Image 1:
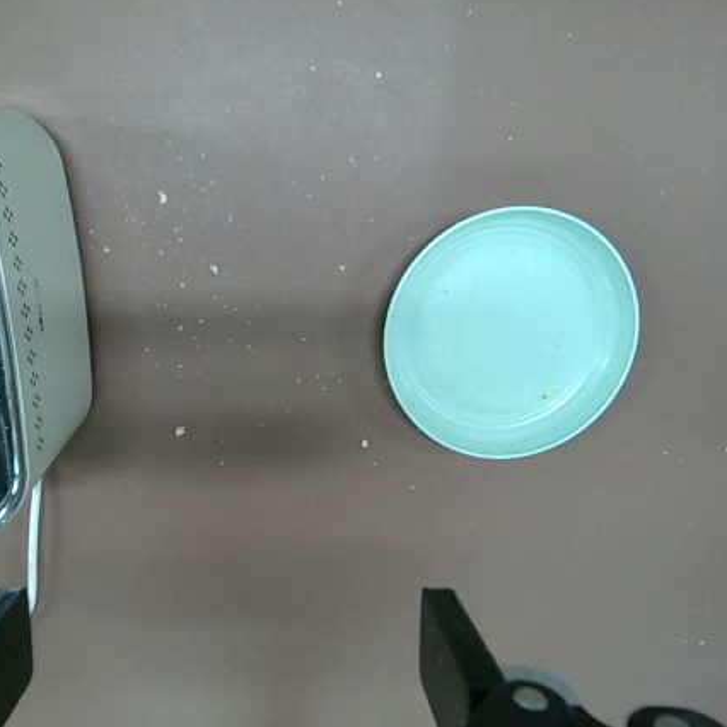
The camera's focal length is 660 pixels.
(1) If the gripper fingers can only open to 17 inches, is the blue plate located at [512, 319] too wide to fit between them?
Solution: No
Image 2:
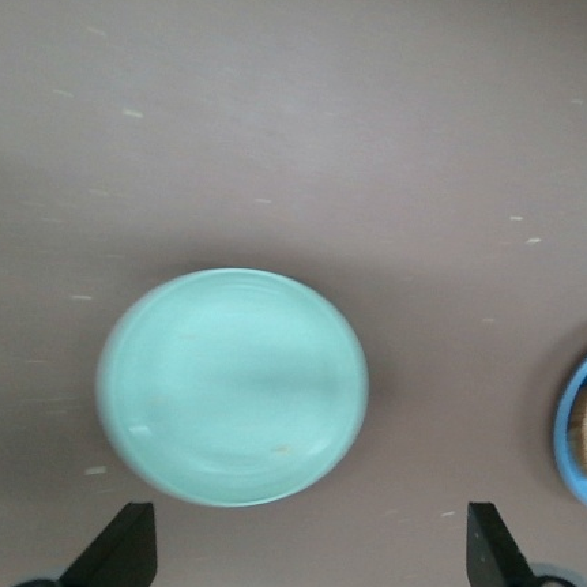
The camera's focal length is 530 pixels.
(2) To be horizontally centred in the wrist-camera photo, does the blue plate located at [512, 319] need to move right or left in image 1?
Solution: Left
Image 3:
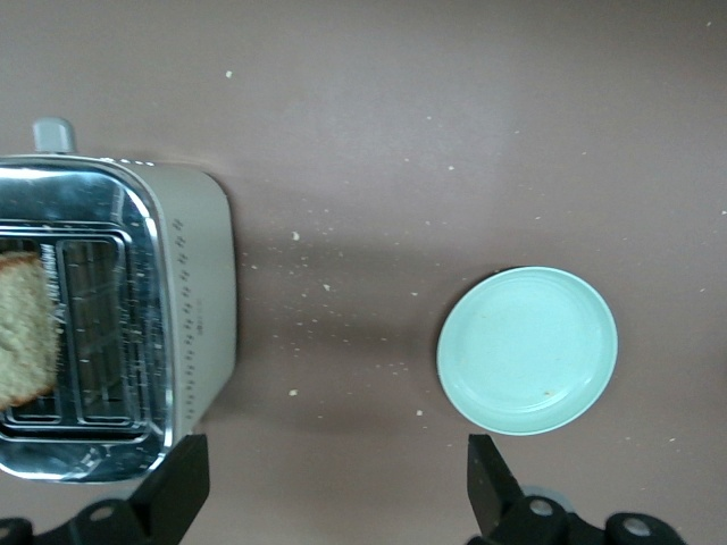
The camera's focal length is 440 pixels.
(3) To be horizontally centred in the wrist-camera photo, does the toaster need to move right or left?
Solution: Right
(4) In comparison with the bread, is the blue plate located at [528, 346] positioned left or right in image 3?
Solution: Right
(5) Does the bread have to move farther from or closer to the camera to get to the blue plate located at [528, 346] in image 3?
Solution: Farther
